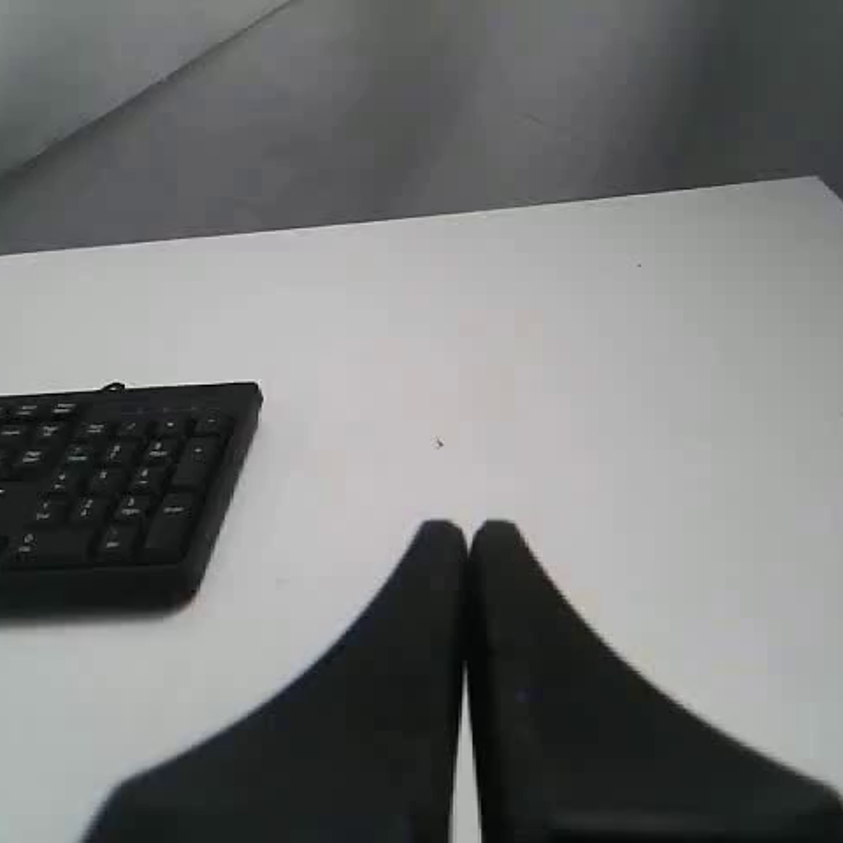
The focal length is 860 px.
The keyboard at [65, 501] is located 31.8 cm from the end effector's fingertips.
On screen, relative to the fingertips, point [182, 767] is lower.
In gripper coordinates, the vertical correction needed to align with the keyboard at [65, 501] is 10.8 cm down.
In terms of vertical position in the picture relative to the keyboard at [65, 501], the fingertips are further down.
